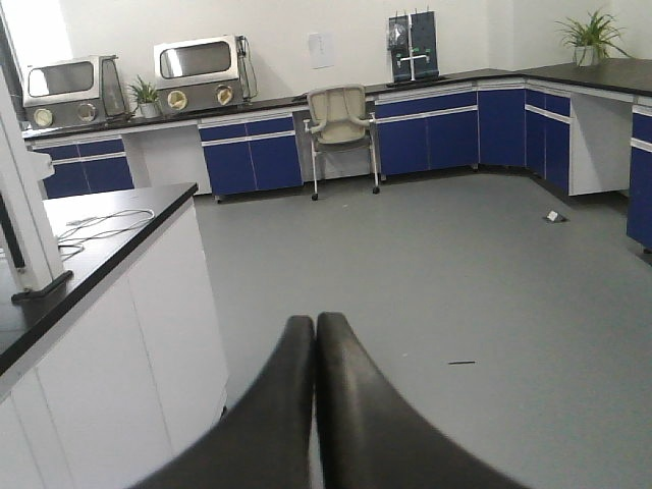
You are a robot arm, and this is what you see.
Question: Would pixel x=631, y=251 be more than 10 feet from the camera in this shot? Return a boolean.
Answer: false

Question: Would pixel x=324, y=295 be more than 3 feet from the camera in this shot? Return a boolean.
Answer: true

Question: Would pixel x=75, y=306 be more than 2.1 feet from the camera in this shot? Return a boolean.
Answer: true

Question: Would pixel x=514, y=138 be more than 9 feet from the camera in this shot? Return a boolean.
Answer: true

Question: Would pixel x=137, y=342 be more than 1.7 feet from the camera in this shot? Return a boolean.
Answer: true

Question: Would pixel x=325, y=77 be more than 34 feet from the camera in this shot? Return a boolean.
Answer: false

